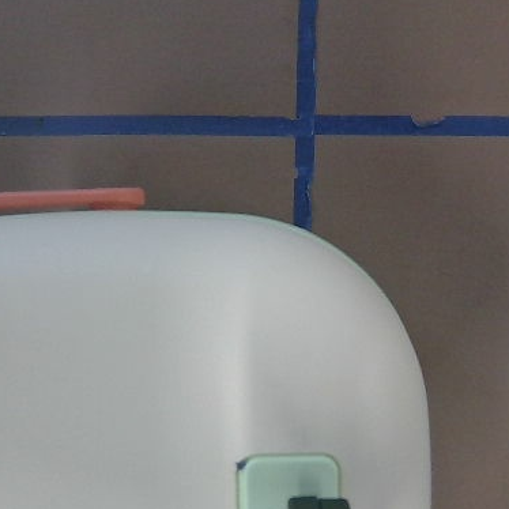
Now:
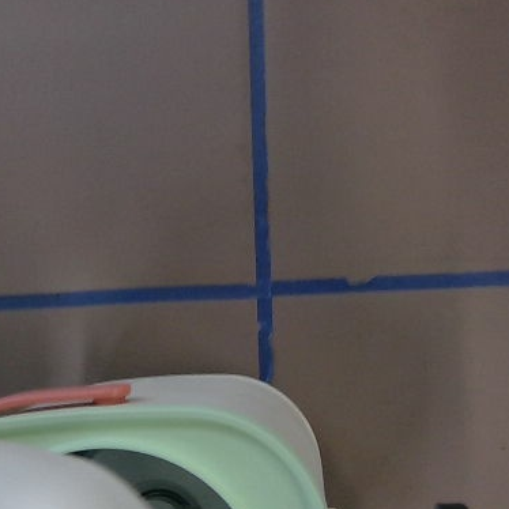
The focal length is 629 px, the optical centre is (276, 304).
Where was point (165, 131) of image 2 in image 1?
out of view
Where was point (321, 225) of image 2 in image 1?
[385, 44]
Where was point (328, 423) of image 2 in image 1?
hidden
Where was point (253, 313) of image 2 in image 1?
[290, 155]
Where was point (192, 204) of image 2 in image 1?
[220, 7]
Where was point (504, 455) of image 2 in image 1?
out of view
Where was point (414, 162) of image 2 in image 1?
out of view
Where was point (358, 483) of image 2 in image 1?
hidden
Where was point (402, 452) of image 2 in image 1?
[461, 338]
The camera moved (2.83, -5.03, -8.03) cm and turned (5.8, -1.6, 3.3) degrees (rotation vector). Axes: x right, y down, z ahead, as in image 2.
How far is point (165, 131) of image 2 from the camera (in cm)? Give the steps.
Same point in image 1: out of view, so can't triangulate
Depth by eye ~ 41.2 cm
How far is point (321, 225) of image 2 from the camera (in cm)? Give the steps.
Same point in image 1: (385, 44)
Lens distortion: small
Without the rotation = (385, 44) rotated by (-5.8, 1.6, -3.3) degrees = (386, 109)
Shift in y = 109 - 225 = -116 px
Pixels from centre = 109 - 304 = -195 px
Depth = (focal length * move down - pixels from centre * move ahead) / shift = (629 * (-5.03) - (-195) * (-8.03)) / (-116) = (-3163.87 - 1565.85) / (-116) = -4729.72 / (-116) = 40.8 cm
